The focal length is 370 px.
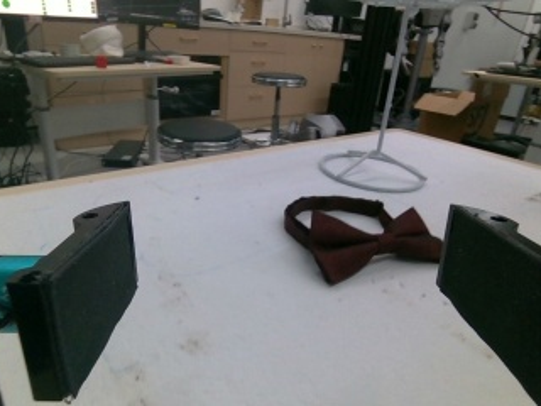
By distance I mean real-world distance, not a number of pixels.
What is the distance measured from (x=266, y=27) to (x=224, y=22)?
371 mm

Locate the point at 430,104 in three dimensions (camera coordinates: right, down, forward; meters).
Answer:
(0.960, -0.598, 2.260)

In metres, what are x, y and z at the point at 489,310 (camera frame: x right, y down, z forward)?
(0.047, 0.023, 0.082)

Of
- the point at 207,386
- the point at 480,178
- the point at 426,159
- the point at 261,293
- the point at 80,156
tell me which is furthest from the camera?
the point at 80,156

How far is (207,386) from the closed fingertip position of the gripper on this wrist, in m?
0.115

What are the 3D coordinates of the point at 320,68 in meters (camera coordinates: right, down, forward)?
(0.436, -1.192, 3.268)

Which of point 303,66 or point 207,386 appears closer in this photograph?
point 207,386

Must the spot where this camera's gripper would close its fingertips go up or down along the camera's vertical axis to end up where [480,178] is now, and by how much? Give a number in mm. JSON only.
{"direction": "up", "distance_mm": 40}

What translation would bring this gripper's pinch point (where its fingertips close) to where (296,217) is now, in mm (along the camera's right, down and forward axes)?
(21, 8, 248)

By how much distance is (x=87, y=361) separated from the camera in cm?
6.8

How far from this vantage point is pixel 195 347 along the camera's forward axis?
0.662ft

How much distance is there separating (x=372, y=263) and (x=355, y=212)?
90 mm

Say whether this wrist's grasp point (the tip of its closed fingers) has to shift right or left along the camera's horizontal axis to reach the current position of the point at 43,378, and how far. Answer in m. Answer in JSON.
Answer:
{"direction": "left", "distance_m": 0.043}

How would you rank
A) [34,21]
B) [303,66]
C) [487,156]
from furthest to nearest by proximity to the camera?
[303,66], [34,21], [487,156]

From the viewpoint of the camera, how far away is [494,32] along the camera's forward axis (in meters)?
3.640

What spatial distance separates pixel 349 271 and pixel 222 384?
129mm

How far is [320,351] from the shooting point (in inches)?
8.26

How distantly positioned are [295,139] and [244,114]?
2.292 feet

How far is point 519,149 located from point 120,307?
7.971 ft

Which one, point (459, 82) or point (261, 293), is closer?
point (261, 293)

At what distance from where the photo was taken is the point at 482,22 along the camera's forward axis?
3.712m

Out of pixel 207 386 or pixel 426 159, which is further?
pixel 426 159

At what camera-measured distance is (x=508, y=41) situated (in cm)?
357.5

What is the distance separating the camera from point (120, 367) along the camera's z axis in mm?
184

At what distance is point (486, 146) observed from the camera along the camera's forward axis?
2114 millimetres

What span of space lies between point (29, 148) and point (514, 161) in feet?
8.346

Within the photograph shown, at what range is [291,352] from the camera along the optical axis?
20.6 cm
